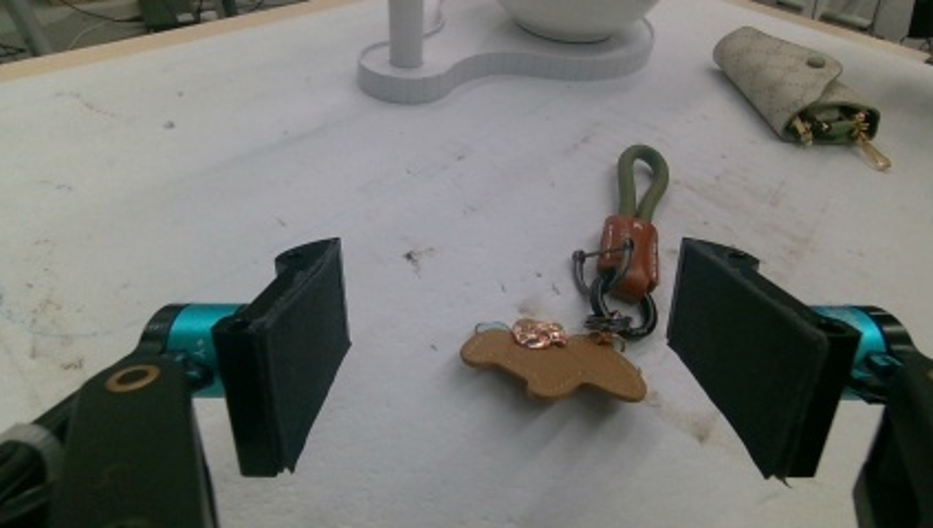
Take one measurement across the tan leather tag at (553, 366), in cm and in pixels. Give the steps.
Actual size ~ 5.4 cm
Endpoints: (464, 361), (636, 371)
Apparent size = sqrt((636 - 464)**2 + (371 - 361)**2) = 172 px
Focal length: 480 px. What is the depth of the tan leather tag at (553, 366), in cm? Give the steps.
Depth = focal length * actual size / apparent size = 480 * 5.4 / 172 = 15.1 cm
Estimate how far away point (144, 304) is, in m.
0.164
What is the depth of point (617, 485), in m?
0.136
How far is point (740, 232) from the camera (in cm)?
22.3
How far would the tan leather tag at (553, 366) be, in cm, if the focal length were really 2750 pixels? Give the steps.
Depth = focal length * actual size / apparent size = 2750 * 5.4 / 172 = 86.3 cm
